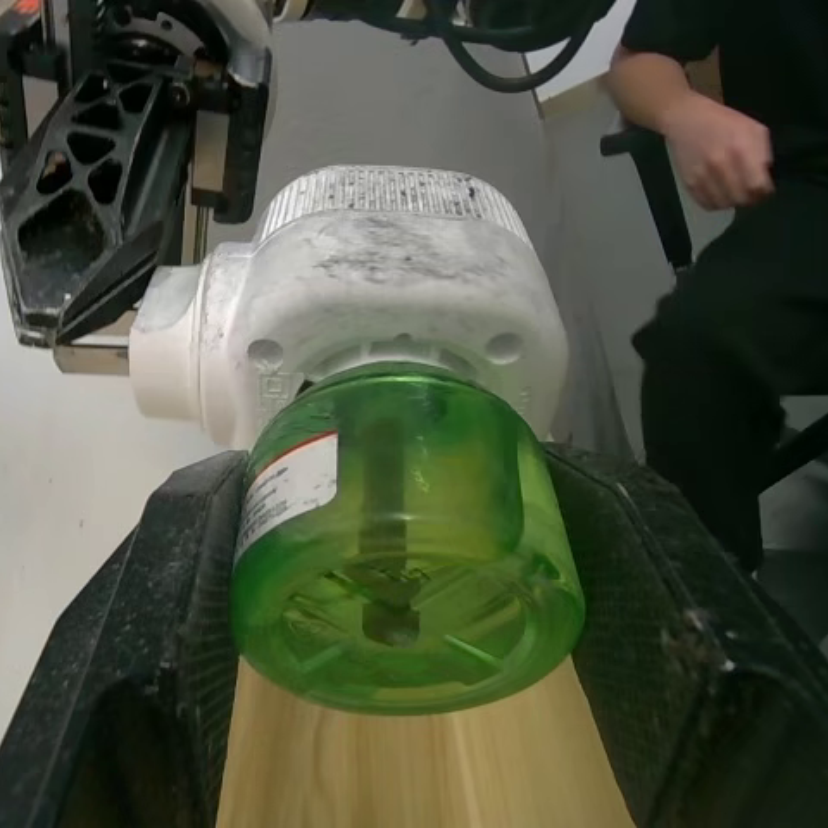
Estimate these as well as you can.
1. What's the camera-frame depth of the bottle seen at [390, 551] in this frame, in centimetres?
About 6.7cm from the camera.
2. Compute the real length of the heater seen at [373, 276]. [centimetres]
Roughly 8.3cm.
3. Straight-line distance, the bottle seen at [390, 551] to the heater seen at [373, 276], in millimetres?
Close to 41mm.
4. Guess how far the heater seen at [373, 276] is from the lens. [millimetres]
Roughly 92mm.
